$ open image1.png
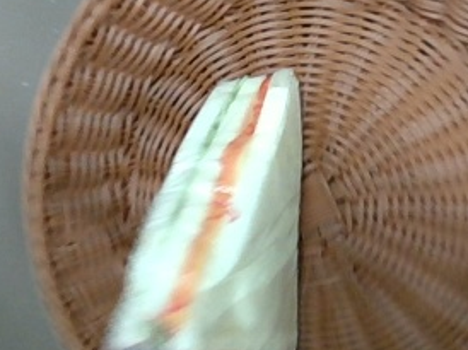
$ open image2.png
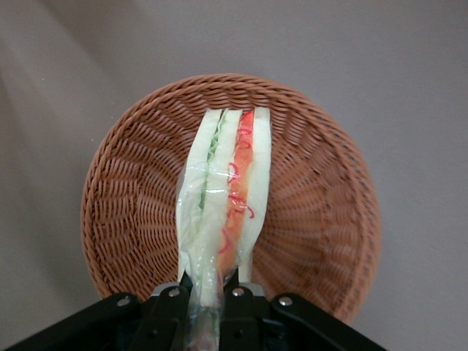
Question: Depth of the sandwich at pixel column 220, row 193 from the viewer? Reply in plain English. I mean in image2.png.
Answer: 149 mm from the camera.

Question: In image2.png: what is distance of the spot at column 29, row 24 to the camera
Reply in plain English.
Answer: Somewhere near 362 mm.

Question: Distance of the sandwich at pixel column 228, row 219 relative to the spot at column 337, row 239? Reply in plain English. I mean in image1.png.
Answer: Roughly 98 mm.

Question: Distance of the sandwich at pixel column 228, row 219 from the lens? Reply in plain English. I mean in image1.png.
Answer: About 268 mm.

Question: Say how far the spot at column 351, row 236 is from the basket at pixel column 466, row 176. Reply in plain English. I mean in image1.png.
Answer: I get 66 mm.

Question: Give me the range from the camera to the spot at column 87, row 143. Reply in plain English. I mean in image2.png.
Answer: It's 354 mm away.

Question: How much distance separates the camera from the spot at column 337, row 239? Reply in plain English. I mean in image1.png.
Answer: Around 346 mm.

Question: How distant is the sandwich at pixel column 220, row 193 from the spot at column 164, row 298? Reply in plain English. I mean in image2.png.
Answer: 58 mm or so.

